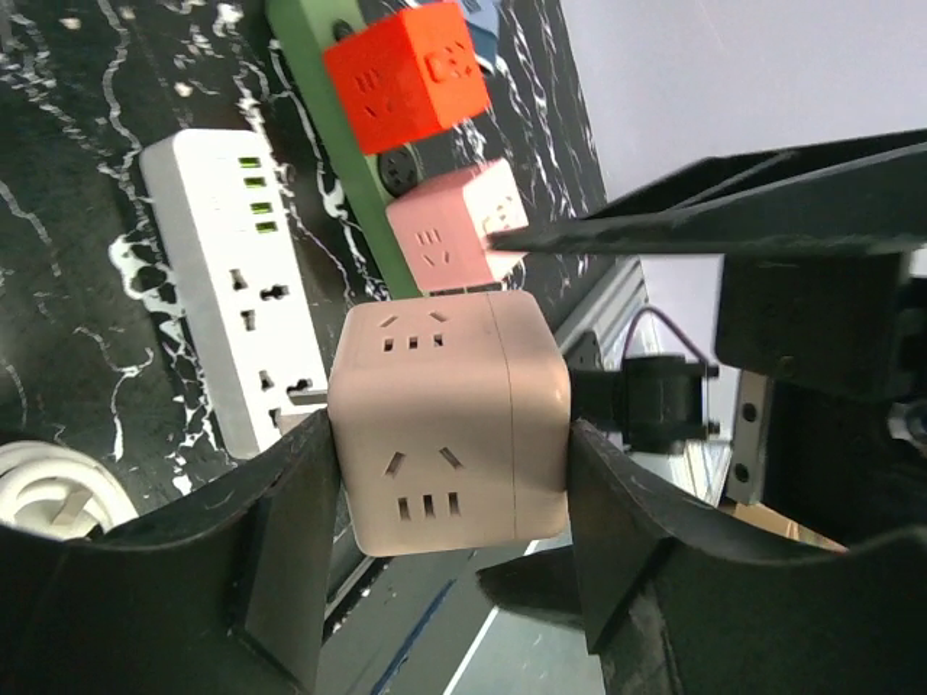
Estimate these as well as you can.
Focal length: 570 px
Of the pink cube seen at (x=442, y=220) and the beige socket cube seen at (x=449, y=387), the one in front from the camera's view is the beige socket cube.
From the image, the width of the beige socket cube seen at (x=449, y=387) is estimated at 5.3 cm.
